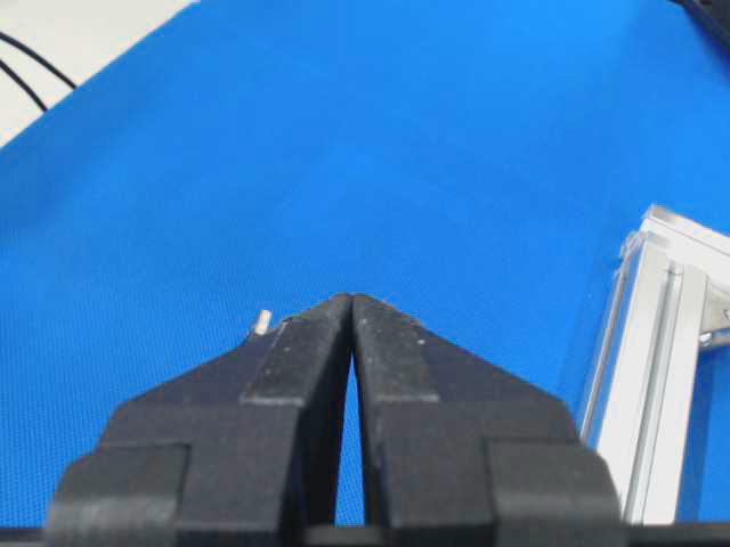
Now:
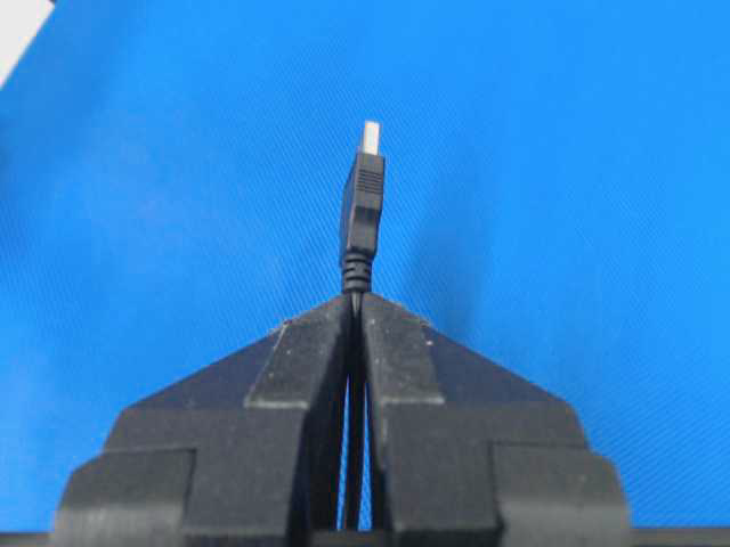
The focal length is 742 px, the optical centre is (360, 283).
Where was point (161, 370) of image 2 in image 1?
[38, 445]
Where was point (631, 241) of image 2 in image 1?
hidden
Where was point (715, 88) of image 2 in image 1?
[532, 324]
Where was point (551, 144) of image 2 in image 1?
hidden
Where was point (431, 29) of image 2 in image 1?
[331, 227]
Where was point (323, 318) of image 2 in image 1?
on the gripper
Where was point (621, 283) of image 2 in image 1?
hidden
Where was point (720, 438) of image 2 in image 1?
out of view
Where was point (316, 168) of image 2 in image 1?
[212, 311]
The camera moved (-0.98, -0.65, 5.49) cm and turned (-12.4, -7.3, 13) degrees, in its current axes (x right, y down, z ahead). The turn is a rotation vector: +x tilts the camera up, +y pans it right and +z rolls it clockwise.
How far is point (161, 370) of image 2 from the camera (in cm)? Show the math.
In image 1: (38, 445)
Lens distortion: small
Corrected for the turn = (38, 445) rotated by (12.4, 7.3, -13) degrees = (176, 332)
Parallax in y = 332 - 370 = -38 px
Pixels from centre = 332 - 283 = 49 px
Depth = (focal length * move down - pixels from centre * move ahead) / parallax = (742 * (-0.65) - 49 * 5.49) / (-38) = (-482.3 - 269.01) / (-38) = -751.31 / (-38) = 19.8 cm
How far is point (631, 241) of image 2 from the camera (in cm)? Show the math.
In image 1: hidden, so can't triangulate
Depth by eye ≈ 21.5 cm
